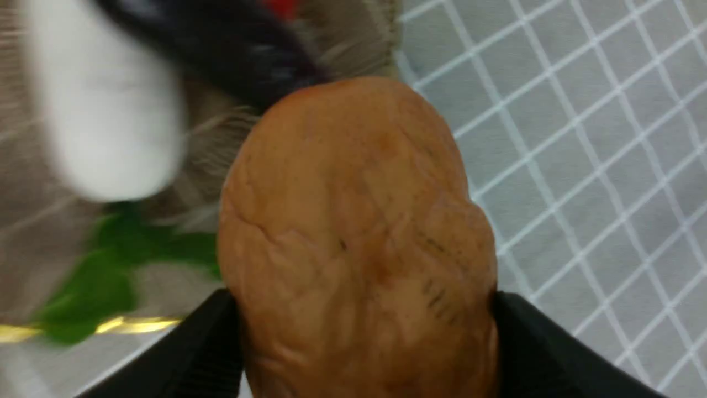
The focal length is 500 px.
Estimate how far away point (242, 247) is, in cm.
10.2
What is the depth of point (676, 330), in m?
0.35
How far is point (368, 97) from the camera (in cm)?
10.6
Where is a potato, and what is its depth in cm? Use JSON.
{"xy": [354, 242], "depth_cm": 9.3}
